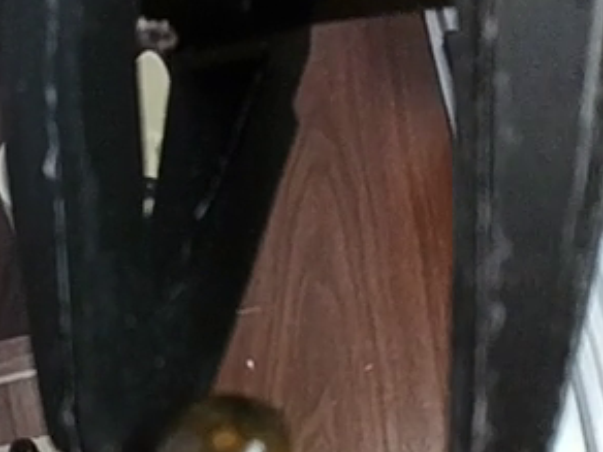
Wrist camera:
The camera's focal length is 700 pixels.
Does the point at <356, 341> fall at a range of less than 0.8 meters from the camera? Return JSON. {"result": true}
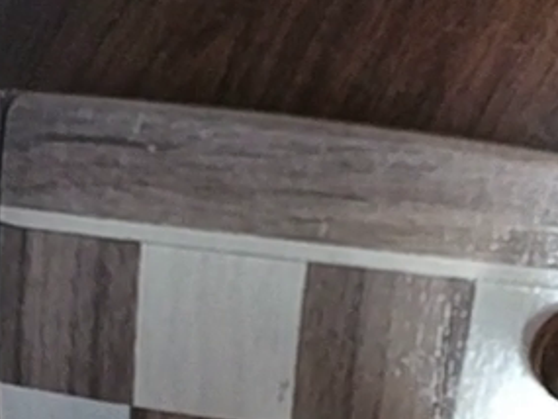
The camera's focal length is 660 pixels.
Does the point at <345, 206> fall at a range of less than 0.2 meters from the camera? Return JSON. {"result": true}
